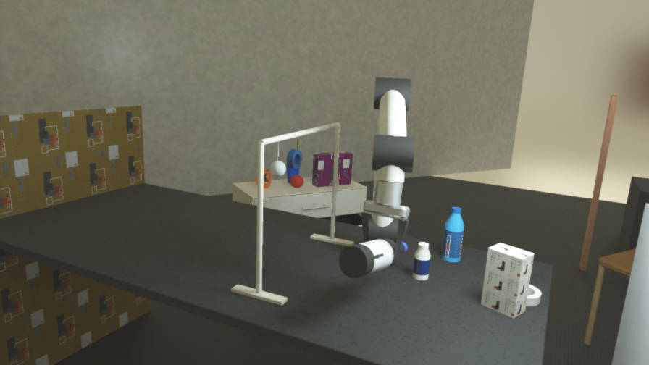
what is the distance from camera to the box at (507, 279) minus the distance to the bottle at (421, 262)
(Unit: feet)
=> Just about -0.6 feet.
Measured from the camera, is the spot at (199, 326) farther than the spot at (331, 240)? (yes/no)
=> Yes
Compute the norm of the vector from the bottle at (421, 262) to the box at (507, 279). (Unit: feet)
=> roughly 0.9 feet
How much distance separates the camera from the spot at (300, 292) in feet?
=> 4.4 feet or so.
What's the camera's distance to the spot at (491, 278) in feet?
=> About 4.2 feet.
